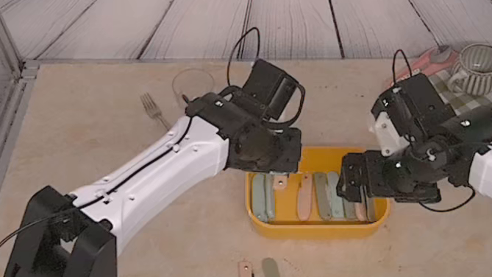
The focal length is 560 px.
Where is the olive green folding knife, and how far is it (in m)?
(271, 275), 0.919 m
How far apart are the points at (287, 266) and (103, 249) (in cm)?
52.0
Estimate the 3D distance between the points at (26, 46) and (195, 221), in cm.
58.9
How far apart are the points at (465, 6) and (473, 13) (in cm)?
3.1
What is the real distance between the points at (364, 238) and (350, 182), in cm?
24.0
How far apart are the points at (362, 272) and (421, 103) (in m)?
0.383
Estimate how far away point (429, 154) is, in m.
0.614
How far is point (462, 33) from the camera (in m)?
1.232
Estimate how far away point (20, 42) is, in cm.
123.3
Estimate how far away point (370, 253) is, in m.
0.943
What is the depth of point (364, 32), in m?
1.224
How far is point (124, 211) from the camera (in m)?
0.511
